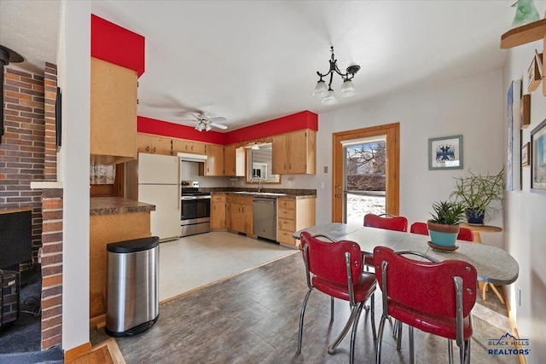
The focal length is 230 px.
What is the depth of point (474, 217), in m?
2.592
